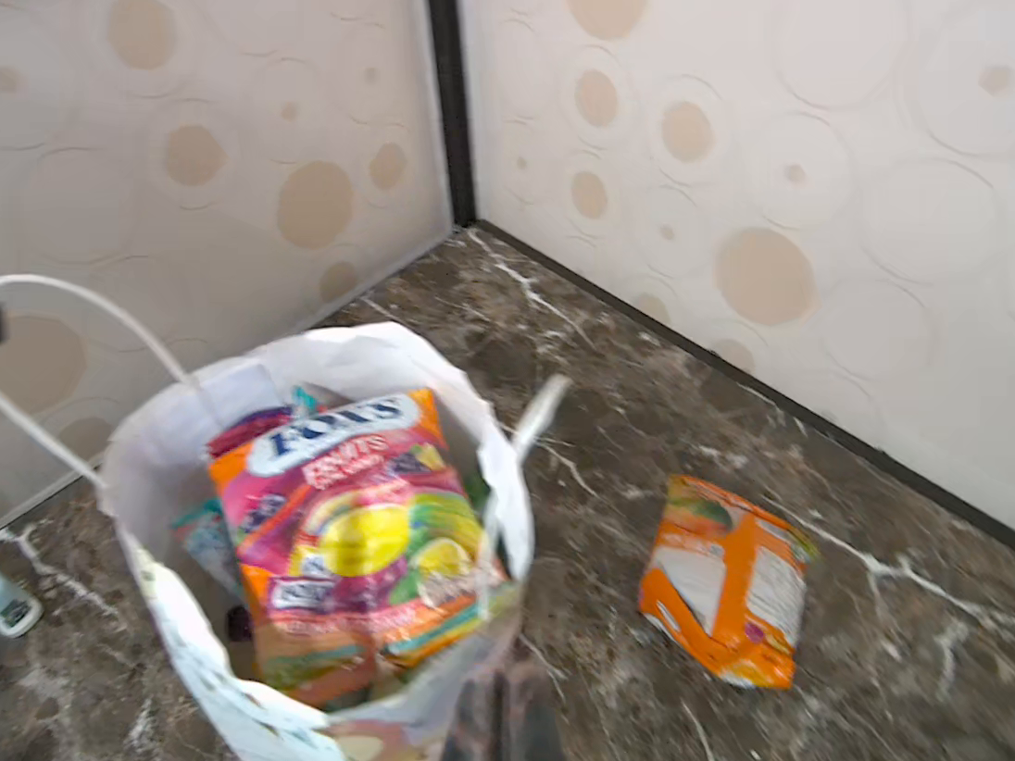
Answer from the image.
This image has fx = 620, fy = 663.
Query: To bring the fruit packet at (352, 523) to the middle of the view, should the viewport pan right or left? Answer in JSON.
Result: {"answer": "left"}
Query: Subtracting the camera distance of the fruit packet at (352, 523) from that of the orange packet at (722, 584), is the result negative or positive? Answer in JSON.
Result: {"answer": "positive"}
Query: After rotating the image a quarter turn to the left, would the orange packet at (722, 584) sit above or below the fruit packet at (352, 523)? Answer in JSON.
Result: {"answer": "above"}
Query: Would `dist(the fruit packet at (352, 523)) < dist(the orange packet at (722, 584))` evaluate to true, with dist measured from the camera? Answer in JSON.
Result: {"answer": "yes"}
